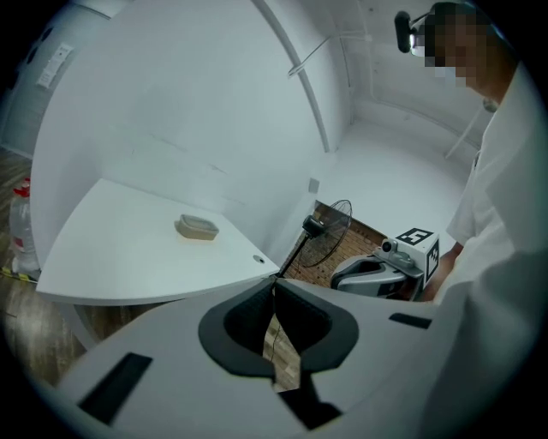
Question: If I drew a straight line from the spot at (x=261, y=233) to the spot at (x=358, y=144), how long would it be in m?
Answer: 1.97

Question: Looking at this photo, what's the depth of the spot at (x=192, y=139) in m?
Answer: 0.56

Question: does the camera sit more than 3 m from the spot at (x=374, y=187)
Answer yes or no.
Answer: No

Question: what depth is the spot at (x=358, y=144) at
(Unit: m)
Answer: 1.64

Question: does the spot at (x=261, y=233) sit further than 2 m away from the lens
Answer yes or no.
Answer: No

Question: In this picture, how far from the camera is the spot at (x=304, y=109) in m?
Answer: 1.02

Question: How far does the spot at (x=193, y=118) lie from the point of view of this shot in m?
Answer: 0.50

